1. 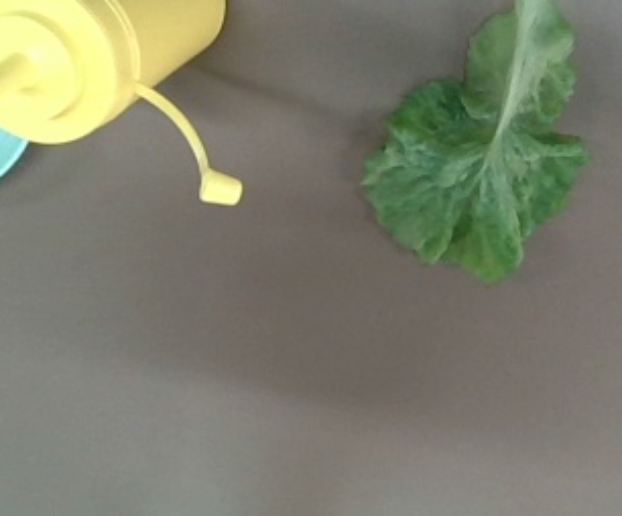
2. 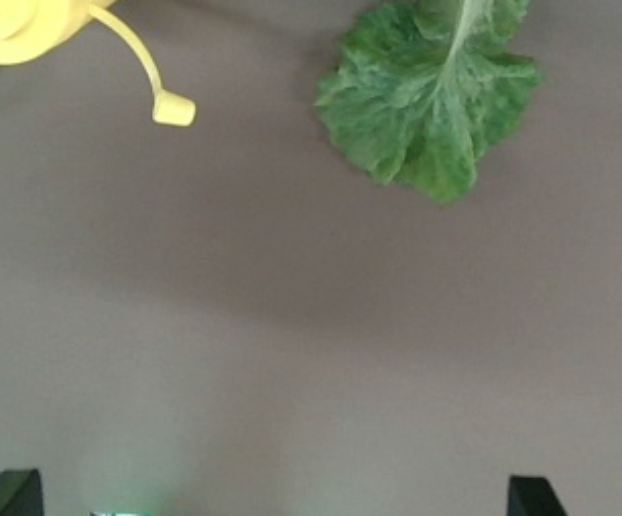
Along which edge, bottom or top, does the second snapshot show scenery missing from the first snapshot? bottom
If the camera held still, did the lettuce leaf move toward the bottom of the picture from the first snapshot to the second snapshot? no
